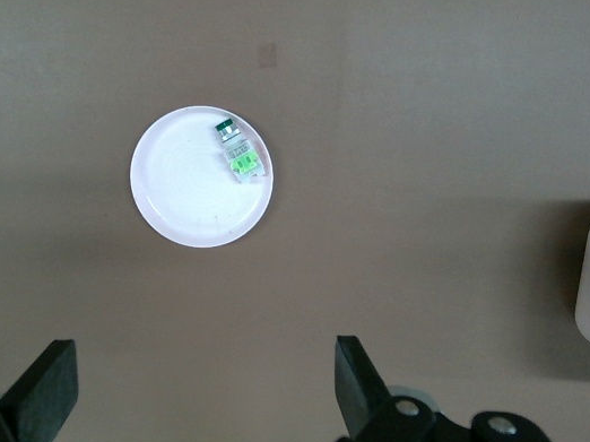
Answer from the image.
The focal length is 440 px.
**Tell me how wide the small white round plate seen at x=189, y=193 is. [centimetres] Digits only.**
18.6

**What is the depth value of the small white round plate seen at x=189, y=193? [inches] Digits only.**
23.0

